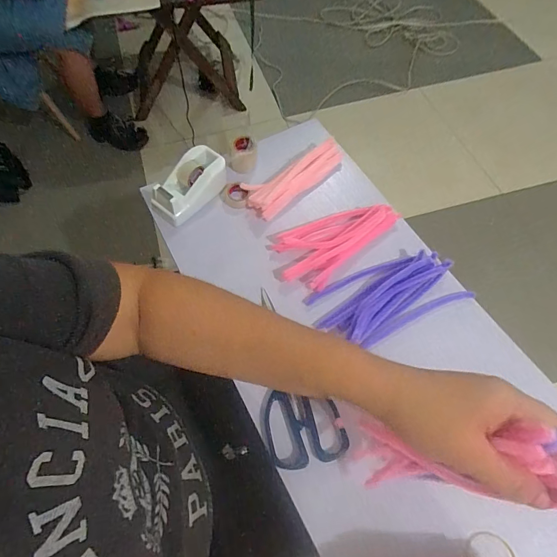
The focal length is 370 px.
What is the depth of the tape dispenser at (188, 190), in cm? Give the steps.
Opposite edges: (220, 155), (163, 215)
Real size ≈ 10.5 cm
Apparent size = √((220 − 163)² + (215 − 155)²) = 83 px
Distance = focal length × real size ÷ apparent size = 370 × 10.5 ÷ 83 = 46.8 cm
